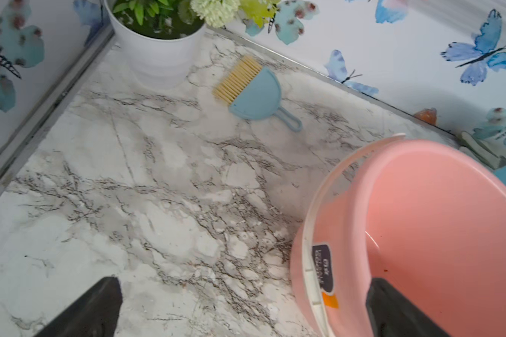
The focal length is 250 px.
What's the approach-axis offset to the pink bucket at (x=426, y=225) from the fingertips? (Unit: m)

0.176

How far is the pink bucket laterally from where the fingertips are? (Unit: m) Use signs: + is right.

+0.231

